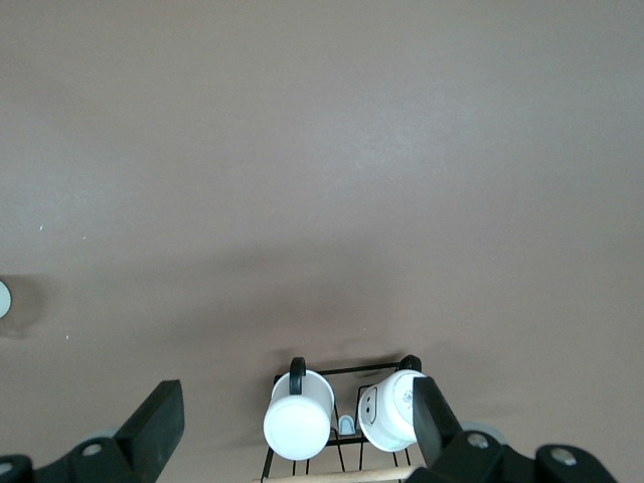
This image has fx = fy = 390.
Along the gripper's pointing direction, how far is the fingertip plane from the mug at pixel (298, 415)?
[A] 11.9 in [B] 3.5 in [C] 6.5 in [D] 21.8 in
A
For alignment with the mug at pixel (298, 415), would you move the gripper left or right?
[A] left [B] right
A
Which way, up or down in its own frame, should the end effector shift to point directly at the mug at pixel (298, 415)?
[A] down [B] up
A
